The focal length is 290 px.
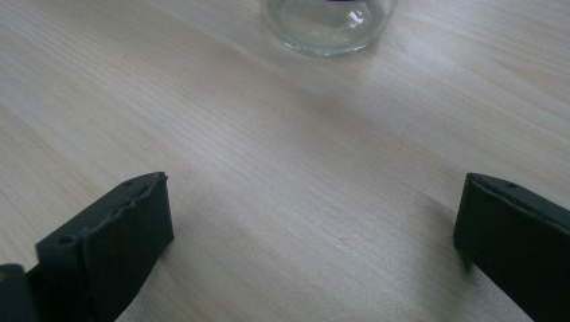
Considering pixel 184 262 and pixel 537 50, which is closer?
pixel 184 262

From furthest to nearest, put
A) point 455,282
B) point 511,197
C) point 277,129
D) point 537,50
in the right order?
1. point 537,50
2. point 277,129
3. point 455,282
4. point 511,197

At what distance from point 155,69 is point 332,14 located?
0.09m

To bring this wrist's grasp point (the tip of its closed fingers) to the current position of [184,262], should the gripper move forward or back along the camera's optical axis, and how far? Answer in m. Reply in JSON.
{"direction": "back", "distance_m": 0.018}

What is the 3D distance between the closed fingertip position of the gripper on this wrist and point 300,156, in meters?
0.009

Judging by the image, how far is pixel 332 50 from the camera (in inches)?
5.32

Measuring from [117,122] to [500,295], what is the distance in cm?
15.0

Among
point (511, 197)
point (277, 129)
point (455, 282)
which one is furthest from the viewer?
point (277, 129)

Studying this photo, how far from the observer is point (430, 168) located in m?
0.11

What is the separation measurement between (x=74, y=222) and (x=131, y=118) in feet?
0.24

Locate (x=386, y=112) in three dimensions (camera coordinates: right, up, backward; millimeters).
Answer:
(42, 20, -121)

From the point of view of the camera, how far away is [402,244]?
9.7cm

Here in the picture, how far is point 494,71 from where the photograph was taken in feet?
0.43

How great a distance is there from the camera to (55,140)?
0.377 ft

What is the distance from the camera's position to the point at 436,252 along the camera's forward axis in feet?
0.32

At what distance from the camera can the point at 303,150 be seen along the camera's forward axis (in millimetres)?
113

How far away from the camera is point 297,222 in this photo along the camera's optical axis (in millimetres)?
101

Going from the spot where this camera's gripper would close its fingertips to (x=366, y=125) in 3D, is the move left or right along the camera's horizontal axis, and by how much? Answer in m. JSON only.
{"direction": "right", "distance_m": 0.024}

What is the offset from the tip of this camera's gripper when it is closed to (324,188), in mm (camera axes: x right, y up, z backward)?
(6, -4, 6)

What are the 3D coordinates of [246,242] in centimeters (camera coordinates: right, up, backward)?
(-1.3, -2.7, -9.7)

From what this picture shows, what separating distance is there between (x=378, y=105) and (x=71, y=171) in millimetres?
123

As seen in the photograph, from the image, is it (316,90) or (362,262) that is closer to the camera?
(362,262)

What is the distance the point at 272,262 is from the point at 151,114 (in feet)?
0.25

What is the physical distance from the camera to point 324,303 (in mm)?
89

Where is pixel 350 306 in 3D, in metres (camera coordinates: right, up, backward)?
(0.020, -0.045, -0.089)

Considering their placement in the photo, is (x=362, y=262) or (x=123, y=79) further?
(x=123, y=79)

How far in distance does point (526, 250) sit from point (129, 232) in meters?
0.09
